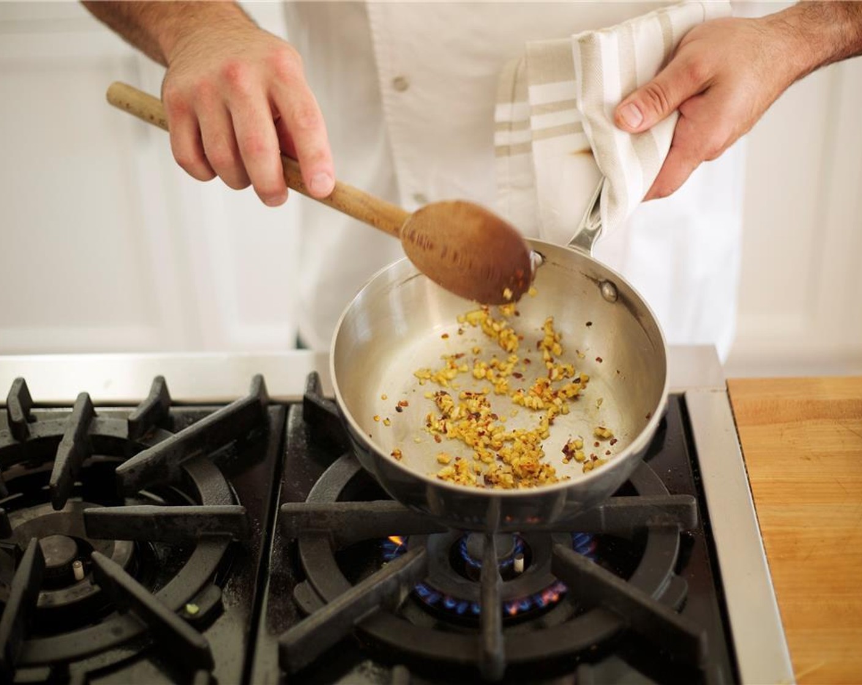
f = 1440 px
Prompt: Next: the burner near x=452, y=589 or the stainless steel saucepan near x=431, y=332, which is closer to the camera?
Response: the burner

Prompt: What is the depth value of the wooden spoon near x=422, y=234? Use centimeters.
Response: about 87.2 centimeters

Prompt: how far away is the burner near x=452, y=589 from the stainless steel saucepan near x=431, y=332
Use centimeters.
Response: about 22.9 centimeters

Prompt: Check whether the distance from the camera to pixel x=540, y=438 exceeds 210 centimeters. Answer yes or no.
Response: no

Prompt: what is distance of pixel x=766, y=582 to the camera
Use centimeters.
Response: about 79.4 centimeters

